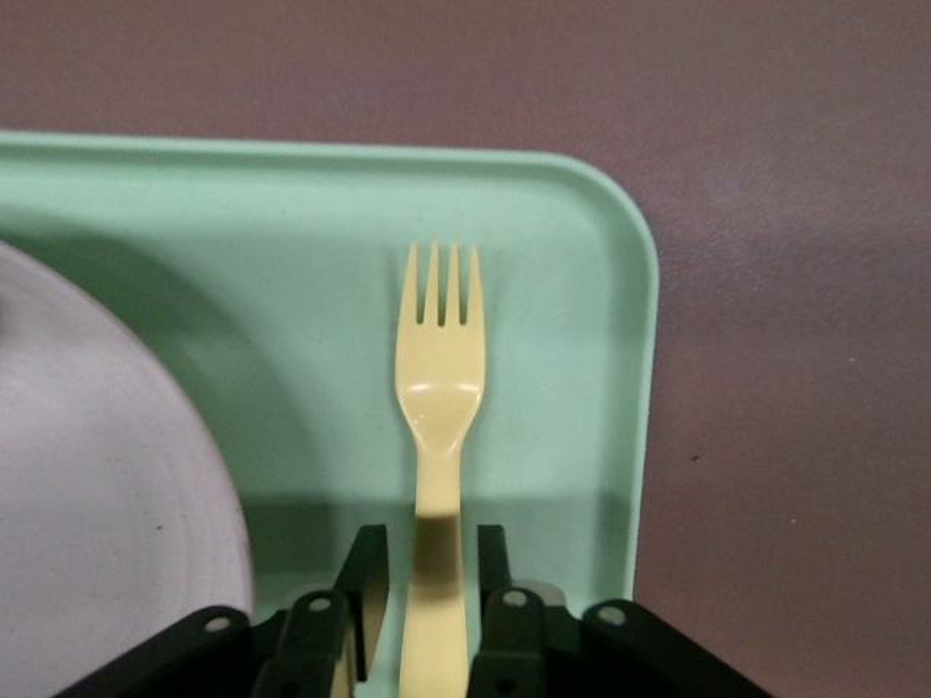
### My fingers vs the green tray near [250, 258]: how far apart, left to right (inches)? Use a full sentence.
With respect to the gripper tips, the lateral displacement of the green tray is 1.9 inches left.

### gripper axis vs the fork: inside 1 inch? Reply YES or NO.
NO

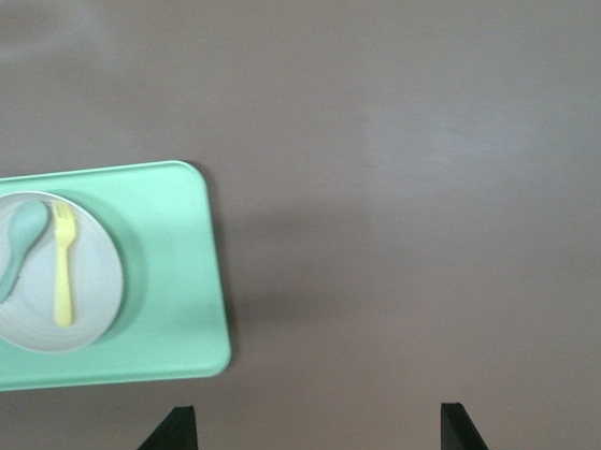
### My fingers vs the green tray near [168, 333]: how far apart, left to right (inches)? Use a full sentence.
With respect to the gripper tips, the lateral displacement of the green tray is 8.2 inches left.

